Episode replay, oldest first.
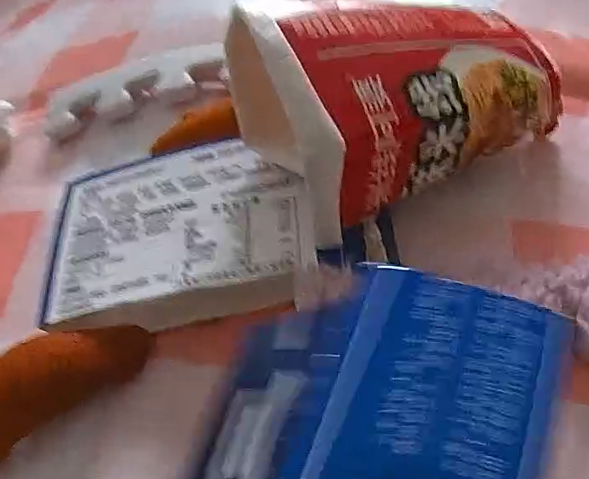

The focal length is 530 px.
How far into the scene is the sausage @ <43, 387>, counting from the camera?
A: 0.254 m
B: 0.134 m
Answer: B
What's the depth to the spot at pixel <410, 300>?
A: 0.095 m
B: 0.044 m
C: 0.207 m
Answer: A
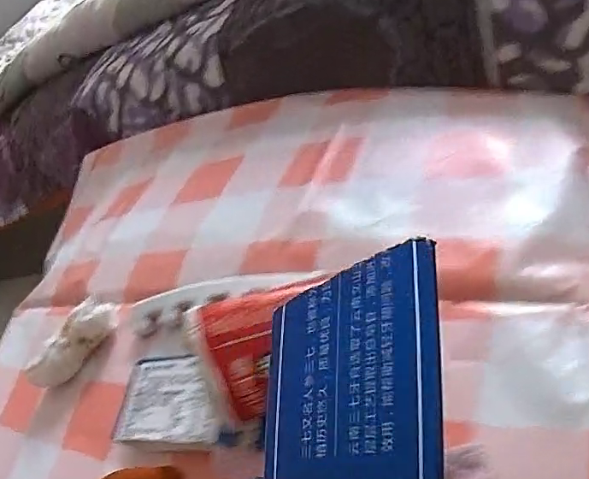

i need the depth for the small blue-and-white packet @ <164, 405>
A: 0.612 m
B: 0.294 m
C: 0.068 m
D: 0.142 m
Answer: B
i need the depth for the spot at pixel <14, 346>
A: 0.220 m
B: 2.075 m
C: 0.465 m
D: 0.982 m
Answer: C
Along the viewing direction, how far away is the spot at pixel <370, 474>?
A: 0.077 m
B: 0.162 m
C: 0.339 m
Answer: A
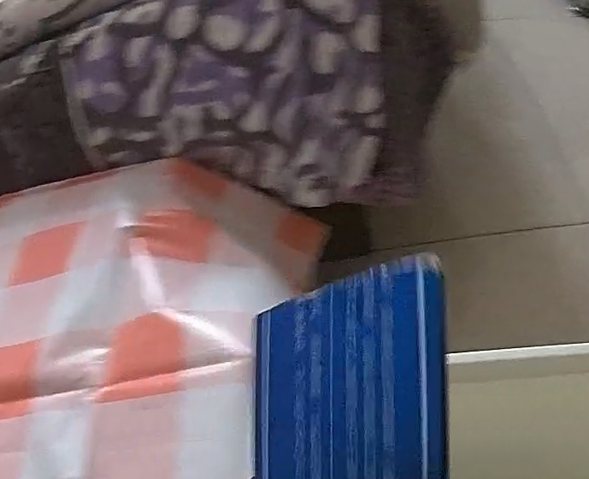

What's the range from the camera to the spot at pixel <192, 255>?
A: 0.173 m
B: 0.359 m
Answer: B
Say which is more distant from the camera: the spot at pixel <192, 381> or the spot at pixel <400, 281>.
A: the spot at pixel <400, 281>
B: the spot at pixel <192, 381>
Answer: B
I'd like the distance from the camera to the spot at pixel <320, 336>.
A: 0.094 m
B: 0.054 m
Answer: A
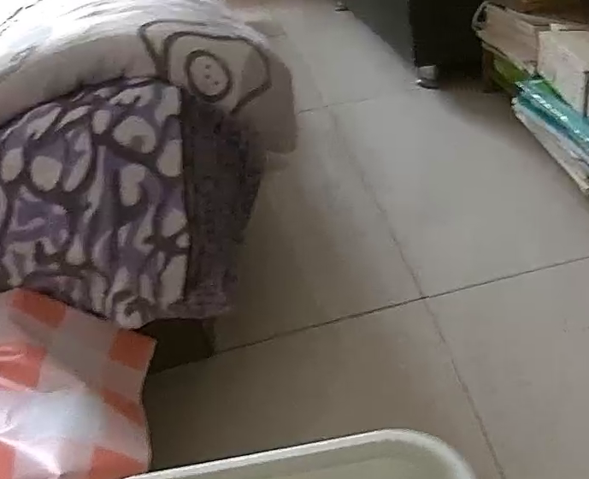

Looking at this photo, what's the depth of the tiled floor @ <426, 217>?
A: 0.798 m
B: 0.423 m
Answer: A
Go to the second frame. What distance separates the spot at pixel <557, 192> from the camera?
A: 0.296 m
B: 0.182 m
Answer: A
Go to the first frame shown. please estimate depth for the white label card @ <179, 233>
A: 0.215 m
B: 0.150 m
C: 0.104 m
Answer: B
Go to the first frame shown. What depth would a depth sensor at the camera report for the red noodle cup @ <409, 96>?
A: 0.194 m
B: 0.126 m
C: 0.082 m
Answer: B
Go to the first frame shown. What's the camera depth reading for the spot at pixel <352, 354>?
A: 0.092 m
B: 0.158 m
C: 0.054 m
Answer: A
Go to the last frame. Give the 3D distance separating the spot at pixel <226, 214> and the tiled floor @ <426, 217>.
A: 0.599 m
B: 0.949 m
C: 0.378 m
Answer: C
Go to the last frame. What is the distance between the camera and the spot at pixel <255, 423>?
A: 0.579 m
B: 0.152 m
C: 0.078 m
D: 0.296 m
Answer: A
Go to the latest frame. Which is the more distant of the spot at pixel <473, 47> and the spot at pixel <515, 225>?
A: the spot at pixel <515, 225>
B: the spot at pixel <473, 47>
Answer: B
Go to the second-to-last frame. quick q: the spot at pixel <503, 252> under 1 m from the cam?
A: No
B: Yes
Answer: B
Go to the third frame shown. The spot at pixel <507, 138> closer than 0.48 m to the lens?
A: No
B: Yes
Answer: A
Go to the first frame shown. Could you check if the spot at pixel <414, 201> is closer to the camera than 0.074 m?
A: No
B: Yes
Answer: A
